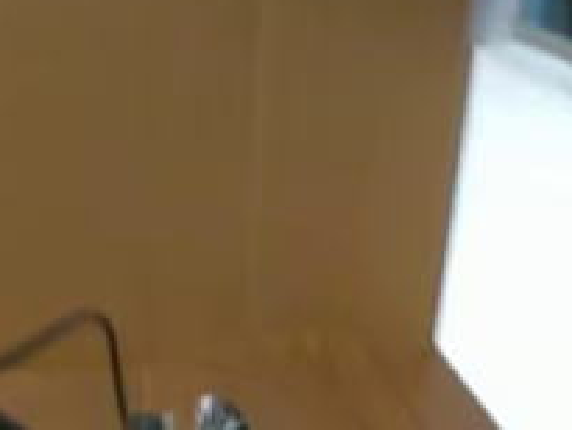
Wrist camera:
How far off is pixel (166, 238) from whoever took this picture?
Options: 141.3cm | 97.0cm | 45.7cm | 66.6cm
97.0cm
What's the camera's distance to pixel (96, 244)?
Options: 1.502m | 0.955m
0.955m
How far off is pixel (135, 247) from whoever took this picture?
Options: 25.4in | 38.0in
38.0in
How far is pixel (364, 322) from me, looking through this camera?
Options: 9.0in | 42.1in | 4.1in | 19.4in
42.1in
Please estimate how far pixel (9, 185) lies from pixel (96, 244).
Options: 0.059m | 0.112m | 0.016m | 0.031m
0.112m
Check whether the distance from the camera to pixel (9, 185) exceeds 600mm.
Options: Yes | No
Yes
